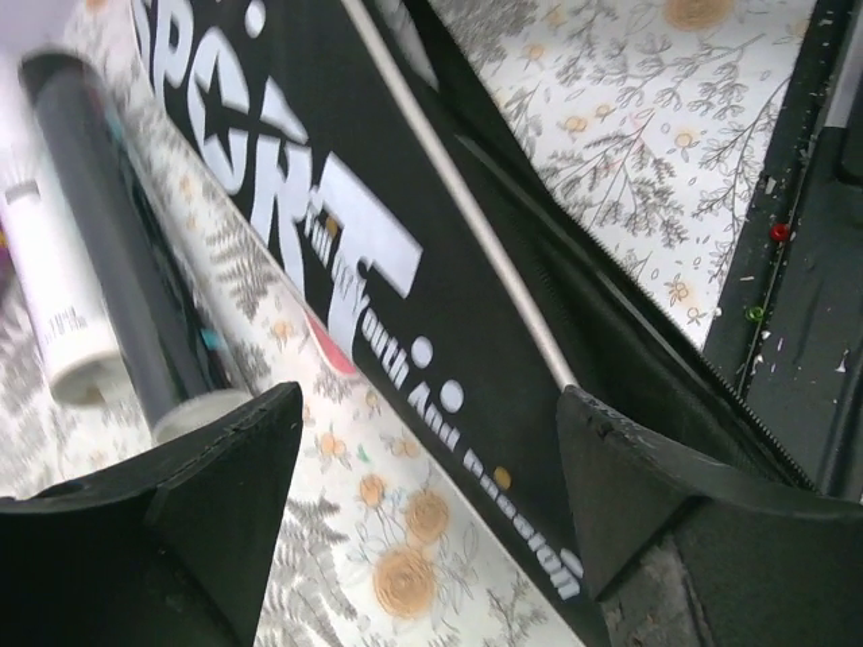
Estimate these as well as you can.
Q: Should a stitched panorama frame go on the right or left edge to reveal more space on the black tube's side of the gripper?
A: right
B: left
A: B
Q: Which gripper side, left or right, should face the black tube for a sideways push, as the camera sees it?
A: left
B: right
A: A
